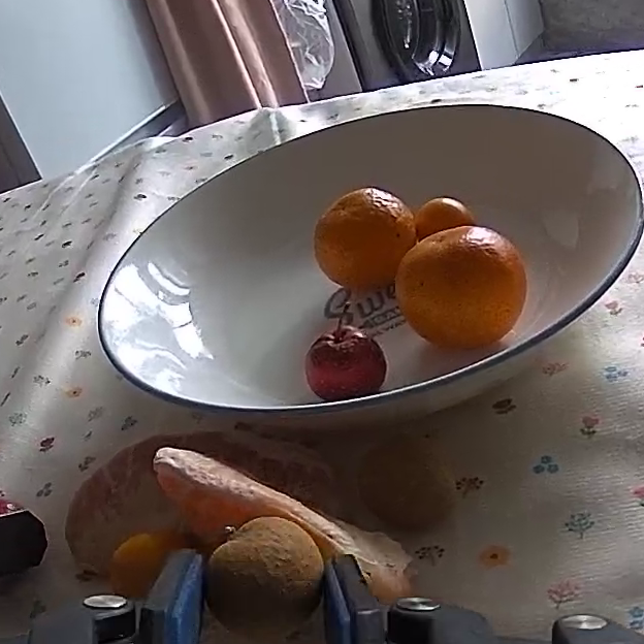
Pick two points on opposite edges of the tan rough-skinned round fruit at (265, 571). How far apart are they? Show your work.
True size: about 2.1 cm
Edges: (262, 517), (269, 632)
Size in pixels = sqrt((269 - 262)^2 + (632 - 517)^2) = 115 px
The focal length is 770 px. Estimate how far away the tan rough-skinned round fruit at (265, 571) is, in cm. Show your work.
Distance from the camera = focal length * true size / size in pixels = 770 * 2.1 / 115 = 14.1 cm
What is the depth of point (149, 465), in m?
0.236
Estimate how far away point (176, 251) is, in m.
0.328
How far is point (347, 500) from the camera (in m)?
0.215
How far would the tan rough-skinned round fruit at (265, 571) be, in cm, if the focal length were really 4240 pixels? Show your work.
Distance from the camera = focal length * true size / size in pixels = 4240 * 2.1 / 115 = 77.4 cm
